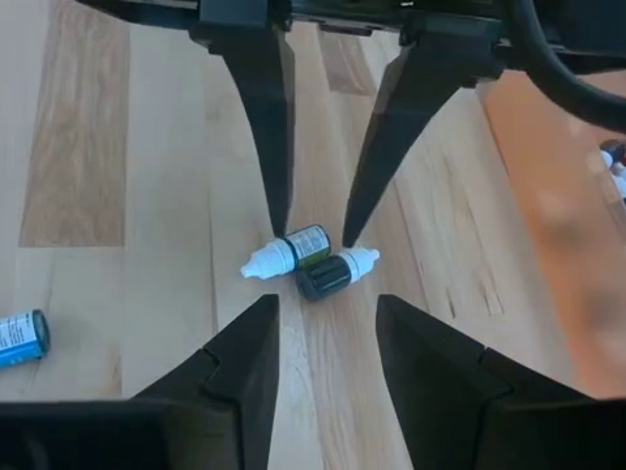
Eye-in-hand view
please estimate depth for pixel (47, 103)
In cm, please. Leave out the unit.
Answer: 22.2
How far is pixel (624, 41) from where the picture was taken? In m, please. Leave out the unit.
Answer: 0.120
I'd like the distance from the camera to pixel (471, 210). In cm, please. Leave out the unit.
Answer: 29.4
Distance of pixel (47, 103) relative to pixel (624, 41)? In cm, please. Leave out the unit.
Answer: 25.2
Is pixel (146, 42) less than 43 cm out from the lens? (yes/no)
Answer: yes
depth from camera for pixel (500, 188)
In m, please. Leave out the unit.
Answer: 0.312
